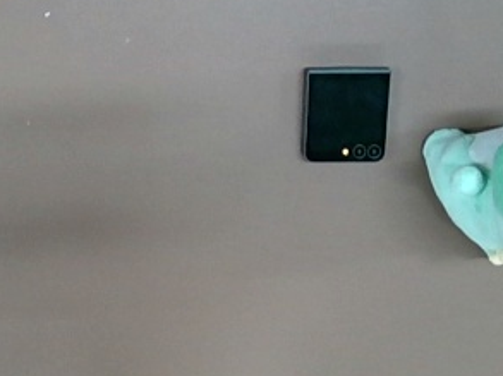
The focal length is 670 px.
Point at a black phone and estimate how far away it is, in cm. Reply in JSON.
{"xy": [344, 97], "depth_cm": 57.7}
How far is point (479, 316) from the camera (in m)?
0.64
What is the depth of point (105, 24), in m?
0.58
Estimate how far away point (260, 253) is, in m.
0.62
